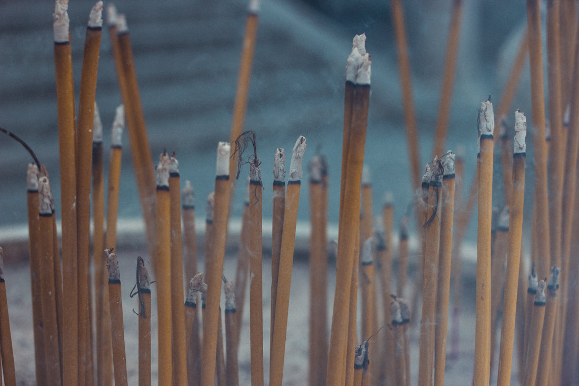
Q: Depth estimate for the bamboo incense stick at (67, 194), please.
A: approx. 20.9 centimeters
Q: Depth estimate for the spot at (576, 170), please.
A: approx. 25.7 centimeters
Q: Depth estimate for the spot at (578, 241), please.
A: approx. 26.2 centimeters
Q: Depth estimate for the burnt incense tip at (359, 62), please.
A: approx. 19.1 centimeters
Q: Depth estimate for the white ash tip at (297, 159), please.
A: approx. 20.4 centimeters
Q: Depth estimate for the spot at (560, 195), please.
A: approx. 24.7 centimeters
